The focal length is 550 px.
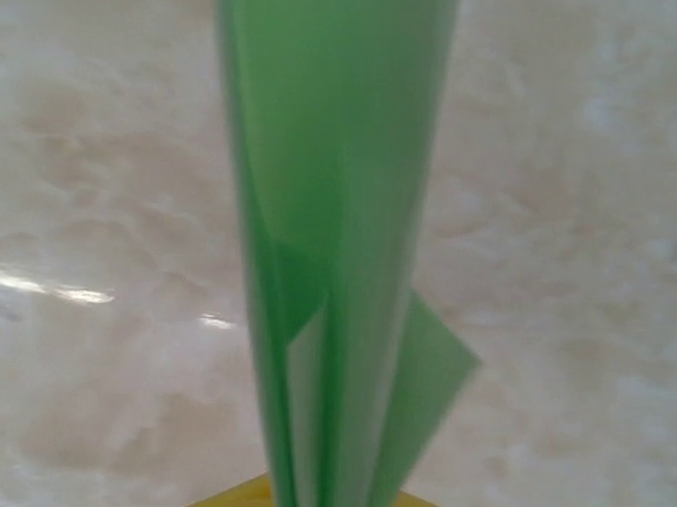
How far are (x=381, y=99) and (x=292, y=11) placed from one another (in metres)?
0.057

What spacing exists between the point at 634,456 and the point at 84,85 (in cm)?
32.8

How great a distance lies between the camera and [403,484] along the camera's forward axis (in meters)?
0.247

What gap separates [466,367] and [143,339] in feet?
0.494

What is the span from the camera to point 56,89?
0.688 ft

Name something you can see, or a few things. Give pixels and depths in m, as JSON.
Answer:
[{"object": "paper plane", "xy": [337, 154], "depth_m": 0.258}, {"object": "slim pale-green paper dart", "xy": [337, 196], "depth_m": 0.255}]

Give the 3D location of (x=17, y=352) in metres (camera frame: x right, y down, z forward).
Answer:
(-0.122, 0.037, 0.198)

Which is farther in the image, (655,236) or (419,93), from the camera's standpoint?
(655,236)

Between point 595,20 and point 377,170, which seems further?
point 595,20

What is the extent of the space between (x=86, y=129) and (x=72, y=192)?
2.5 centimetres

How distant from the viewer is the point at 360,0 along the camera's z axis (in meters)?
0.267

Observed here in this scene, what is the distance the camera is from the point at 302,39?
258 millimetres

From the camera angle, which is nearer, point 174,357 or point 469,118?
point 174,357

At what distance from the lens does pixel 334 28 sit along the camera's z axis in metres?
0.263

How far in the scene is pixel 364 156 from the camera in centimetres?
26.2

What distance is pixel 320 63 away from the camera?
26.0 cm

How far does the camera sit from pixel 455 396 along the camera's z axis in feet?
0.863

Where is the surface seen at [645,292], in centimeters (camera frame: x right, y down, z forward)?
(16.9, 2.2, 30.8)
